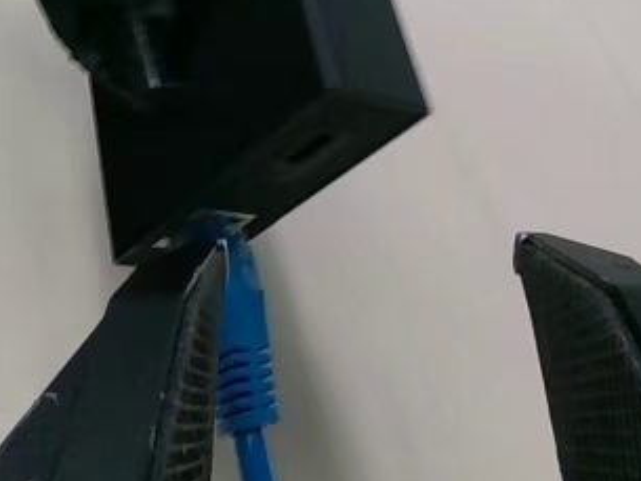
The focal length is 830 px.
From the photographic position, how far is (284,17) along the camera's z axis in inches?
4.90

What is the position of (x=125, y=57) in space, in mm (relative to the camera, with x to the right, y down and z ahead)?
(-33, -31, 139)

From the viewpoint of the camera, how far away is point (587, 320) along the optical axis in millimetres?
81

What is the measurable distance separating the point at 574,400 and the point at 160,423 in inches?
1.66

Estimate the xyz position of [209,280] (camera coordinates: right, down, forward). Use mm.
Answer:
(-11, 4, 87)

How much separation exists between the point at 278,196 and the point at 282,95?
2.4 centimetres

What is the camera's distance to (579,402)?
0.275 ft

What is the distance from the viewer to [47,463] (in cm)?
6.4

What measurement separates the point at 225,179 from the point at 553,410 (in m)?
0.064

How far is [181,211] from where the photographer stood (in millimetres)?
140

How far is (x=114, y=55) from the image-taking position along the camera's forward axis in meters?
0.141

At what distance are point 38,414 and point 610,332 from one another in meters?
0.050

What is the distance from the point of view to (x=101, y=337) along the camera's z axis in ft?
0.245

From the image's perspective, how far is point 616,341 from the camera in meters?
0.075

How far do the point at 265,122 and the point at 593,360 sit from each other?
0.210ft

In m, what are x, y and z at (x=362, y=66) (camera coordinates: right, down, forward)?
(0.006, -0.026, 0.123)

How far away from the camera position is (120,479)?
0.062 m
